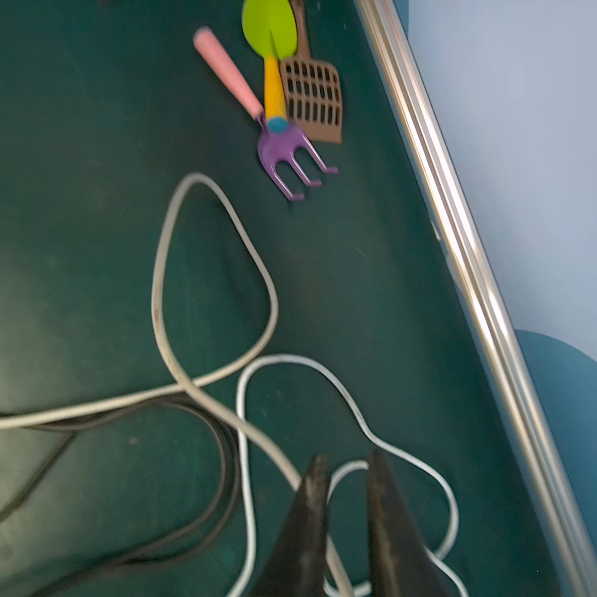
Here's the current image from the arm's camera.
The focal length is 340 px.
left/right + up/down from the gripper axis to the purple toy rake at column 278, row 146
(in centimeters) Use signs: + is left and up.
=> 8.2, 4.2
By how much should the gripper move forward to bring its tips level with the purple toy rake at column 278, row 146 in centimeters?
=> 38.4
